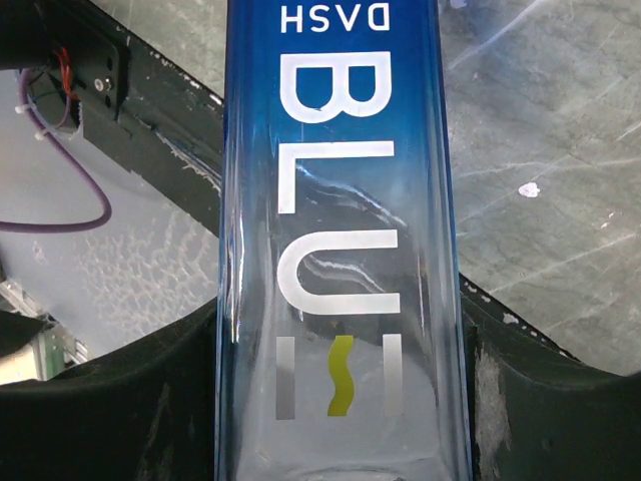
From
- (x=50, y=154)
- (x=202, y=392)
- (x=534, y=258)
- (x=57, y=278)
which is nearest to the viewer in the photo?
(x=202, y=392)

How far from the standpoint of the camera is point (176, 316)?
0.49 meters

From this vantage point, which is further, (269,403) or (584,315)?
(584,315)

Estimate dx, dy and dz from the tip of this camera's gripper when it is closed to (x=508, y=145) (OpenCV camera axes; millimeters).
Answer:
(92, -70, 79)

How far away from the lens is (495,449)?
0.08m

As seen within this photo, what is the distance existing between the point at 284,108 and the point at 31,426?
0.278ft

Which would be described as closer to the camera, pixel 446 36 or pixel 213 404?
pixel 213 404

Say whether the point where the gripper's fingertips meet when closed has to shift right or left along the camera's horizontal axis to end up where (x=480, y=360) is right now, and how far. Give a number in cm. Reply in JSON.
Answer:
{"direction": "right", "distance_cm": 2.4}

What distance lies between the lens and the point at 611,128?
197mm

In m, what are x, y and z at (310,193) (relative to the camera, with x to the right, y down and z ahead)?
(-0.002, -0.011, 0.108)

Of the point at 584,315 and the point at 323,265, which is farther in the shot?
the point at 584,315

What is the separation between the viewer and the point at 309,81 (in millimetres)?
113

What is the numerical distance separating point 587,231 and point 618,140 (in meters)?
0.05

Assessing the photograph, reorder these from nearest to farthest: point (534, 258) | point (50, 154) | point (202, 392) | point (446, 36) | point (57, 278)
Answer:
point (202, 392)
point (446, 36)
point (534, 258)
point (50, 154)
point (57, 278)

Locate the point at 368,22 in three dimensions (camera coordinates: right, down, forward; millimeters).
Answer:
(13, -58, 114)

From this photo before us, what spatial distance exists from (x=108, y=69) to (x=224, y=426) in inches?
14.12

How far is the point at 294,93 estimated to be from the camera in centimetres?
11.3

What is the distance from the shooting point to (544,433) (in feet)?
0.19

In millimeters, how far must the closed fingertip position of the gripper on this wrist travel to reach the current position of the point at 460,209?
139

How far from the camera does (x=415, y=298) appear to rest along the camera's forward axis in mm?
100

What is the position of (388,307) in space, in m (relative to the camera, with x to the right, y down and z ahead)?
(0.016, 0.016, 0.100)

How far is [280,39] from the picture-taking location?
117 millimetres

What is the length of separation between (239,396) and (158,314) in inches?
17.63

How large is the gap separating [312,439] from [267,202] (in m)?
0.06

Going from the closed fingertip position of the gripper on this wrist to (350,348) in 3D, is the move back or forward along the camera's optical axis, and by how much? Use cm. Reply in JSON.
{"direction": "back", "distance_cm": 5.0}

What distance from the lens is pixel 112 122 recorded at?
1.339 feet

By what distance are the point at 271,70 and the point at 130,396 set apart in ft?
0.28
